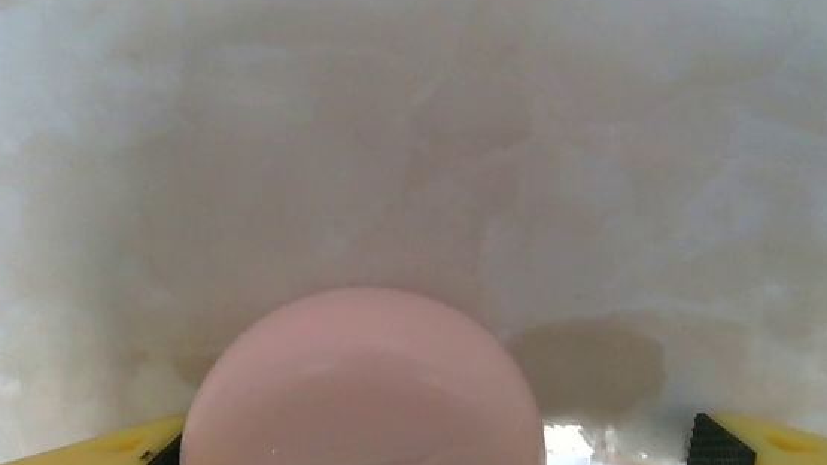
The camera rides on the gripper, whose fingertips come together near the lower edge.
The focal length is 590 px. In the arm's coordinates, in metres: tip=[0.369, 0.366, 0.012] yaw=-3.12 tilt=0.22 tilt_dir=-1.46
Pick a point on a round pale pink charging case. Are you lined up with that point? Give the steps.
Round pale pink charging case: at (365, 428)
Spot straight below the gripper: (457, 443)
Gap right in the image ≈ -0.012 m
Gap up in the image ≈ 0.014 m
Image right, in the arm's axes = (cos(yaw), sin(yaw)) = (cos(-3.12), sin(-3.12)) = (-1.000, -0.022)
Image up, in the arm's axes = (-sin(yaw), cos(yaw)) = (0.022, -1.000)
Move = gap right × image right + gap up × image up = -0.012 × (-1.000, -0.022) + 0.014 × (0.022, -1.000) = (0.012, -0.014) m
New position = tip + move = (0.369, 0.366) + (0.012, -0.014) = (0.381, 0.352) m
Length of the move = √(0.012² + (-0.014)²) = 0.018 m
Lined up (within 0.02 m)? 0.018 < 0.02, so yes
